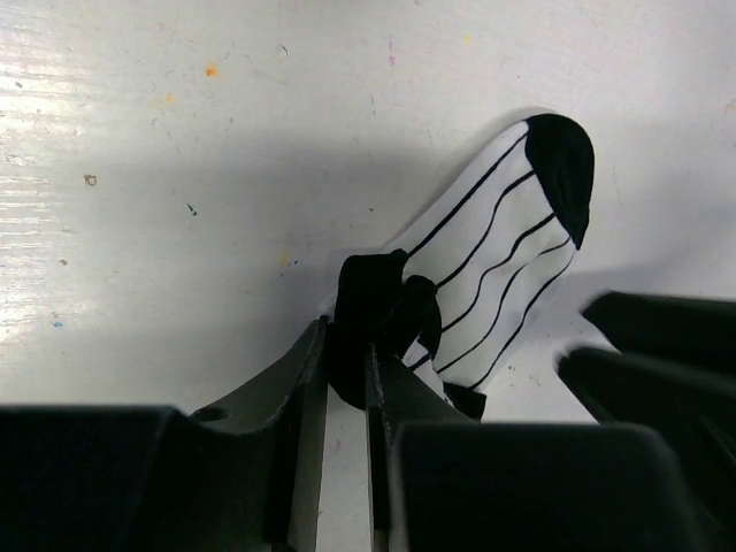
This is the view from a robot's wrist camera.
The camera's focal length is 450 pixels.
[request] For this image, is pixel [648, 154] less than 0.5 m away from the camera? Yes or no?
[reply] Yes
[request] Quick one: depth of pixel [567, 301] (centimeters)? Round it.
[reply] 22 cm
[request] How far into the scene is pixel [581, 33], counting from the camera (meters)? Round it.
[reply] 0.18 m
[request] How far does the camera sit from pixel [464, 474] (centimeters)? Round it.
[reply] 3 cm
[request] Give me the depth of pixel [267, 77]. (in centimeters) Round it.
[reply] 13 cm
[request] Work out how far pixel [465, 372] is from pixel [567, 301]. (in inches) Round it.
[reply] 3 in
